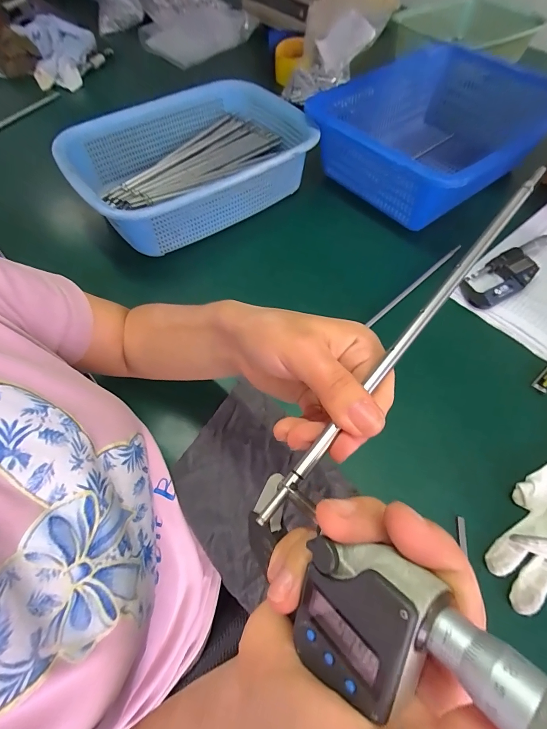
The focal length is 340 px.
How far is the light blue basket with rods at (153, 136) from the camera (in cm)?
52.2
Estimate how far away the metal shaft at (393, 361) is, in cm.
18.7
